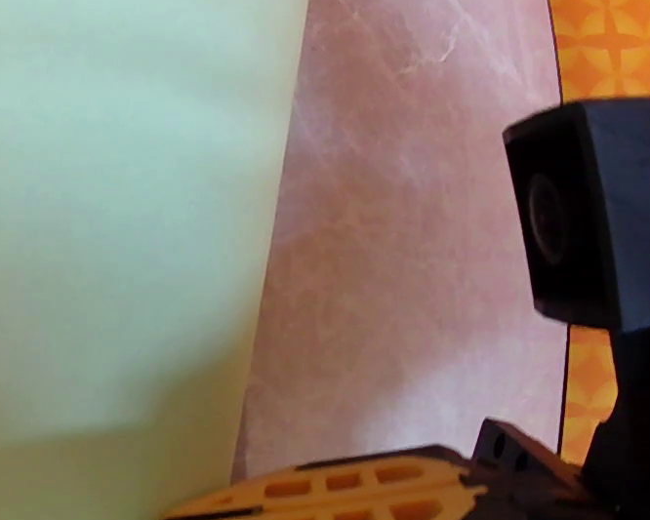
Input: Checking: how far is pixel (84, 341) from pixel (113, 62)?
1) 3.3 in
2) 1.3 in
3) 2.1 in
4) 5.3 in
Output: 3) 2.1 in
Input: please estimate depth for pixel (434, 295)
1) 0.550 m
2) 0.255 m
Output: 2) 0.255 m
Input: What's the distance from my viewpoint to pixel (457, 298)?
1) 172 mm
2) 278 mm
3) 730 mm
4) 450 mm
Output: 2) 278 mm
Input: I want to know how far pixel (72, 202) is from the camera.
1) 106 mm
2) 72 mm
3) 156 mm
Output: 1) 106 mm
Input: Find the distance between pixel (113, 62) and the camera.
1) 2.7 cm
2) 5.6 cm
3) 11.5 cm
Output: 3) 11.5 cm
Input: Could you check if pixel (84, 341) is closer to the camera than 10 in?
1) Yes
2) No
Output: 1) Yes
